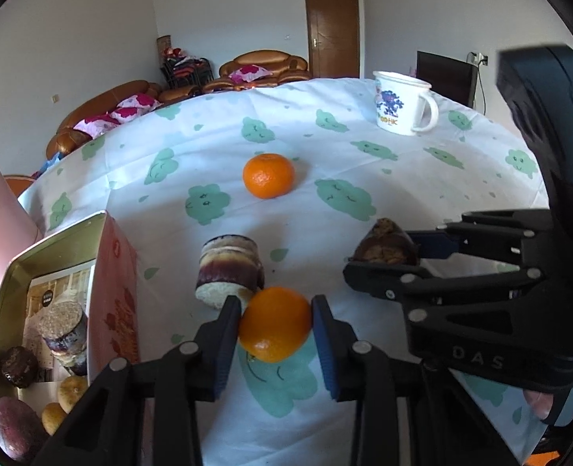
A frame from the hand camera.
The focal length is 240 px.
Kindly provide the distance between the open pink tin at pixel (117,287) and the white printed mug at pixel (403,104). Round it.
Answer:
~41 centimetres
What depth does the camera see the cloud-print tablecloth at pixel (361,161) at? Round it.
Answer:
~26 centimetres
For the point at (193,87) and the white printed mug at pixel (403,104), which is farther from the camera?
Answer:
The point at (193,87)
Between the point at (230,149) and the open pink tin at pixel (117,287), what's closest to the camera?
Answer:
The open pink tin at pixel (117,287)
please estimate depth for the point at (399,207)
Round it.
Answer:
~21 centimetres
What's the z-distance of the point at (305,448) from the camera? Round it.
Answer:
~8 centimetres
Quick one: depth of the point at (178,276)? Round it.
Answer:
~16 centimetres
